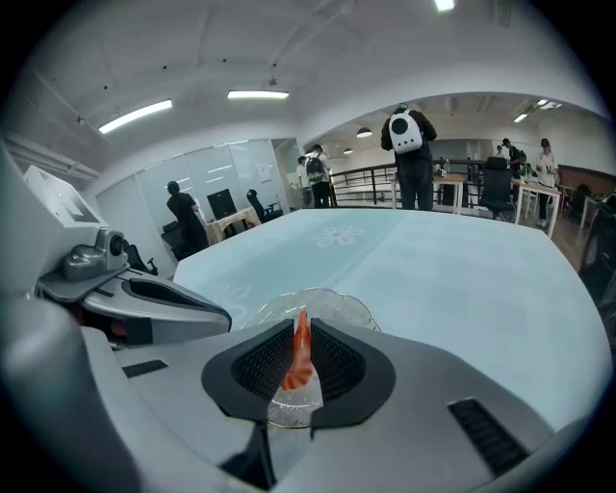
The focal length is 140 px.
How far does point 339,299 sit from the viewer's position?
0.599ft

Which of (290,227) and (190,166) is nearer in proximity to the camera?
(290,227)

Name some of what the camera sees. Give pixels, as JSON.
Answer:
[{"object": "orange shrimp", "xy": [300, 353]}]

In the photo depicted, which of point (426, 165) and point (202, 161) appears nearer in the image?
point (426, 165)

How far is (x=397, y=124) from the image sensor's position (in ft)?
3.454

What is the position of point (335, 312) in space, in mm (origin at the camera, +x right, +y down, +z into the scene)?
(36, 81, 168)

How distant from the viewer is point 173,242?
204.0 centimetres

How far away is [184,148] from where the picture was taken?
212.7 cm

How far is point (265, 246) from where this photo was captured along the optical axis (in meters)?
0.493

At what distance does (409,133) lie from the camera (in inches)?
39.76

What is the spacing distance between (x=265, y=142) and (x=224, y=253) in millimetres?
3703

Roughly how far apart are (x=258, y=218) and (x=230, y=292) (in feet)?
9.654

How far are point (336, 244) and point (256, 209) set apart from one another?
2974mm

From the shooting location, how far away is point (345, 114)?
8.122 feet

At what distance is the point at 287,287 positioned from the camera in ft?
0.863

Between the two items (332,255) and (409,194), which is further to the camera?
(409,194)

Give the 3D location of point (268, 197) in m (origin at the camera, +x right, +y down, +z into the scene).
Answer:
(-0.945, -1.219, 3.448)

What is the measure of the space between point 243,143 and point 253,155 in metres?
0.368
